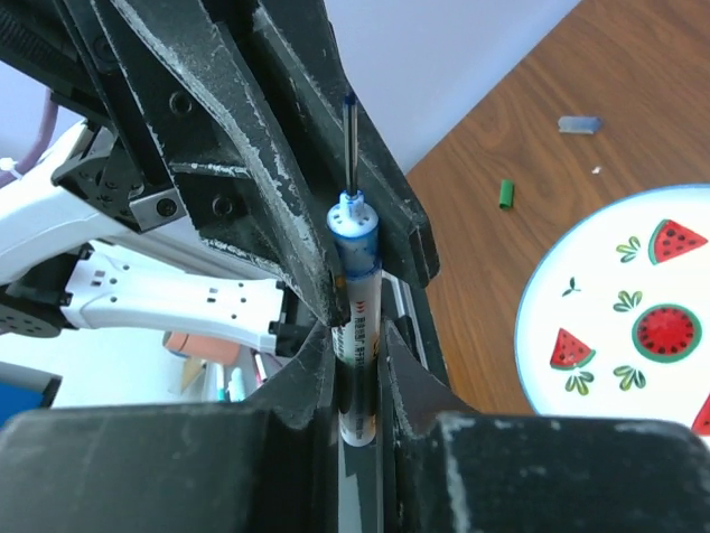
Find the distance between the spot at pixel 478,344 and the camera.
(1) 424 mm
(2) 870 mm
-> 1
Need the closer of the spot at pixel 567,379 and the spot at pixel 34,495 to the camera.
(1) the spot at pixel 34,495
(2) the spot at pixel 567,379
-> 1
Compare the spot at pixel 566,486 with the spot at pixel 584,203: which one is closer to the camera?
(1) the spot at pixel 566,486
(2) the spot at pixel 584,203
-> 1
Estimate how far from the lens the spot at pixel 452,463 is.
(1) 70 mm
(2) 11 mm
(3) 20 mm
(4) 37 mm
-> 4
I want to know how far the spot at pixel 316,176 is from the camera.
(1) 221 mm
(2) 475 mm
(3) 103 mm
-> 3
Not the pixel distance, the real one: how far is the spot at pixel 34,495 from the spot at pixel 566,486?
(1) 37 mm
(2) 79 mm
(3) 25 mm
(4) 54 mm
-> 1
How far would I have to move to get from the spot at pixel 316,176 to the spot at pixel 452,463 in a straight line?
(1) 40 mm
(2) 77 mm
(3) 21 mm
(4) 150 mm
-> 2
